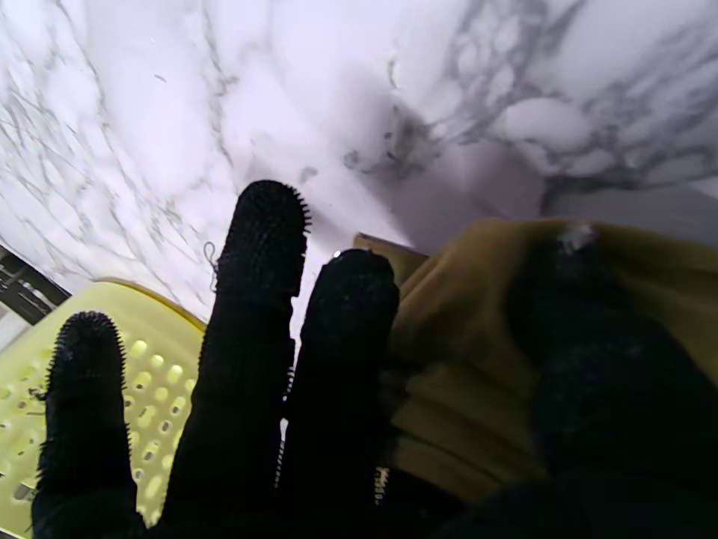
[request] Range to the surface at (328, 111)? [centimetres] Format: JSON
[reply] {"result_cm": 13.2}
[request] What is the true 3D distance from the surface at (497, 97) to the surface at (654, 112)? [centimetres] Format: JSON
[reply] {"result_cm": 3.4}
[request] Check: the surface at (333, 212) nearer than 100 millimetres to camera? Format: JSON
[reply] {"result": false}
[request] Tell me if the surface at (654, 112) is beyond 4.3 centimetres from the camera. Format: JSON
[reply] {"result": true}
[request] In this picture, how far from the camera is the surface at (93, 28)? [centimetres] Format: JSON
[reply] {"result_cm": 13.9}
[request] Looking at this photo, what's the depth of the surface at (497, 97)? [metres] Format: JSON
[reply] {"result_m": 0.112}
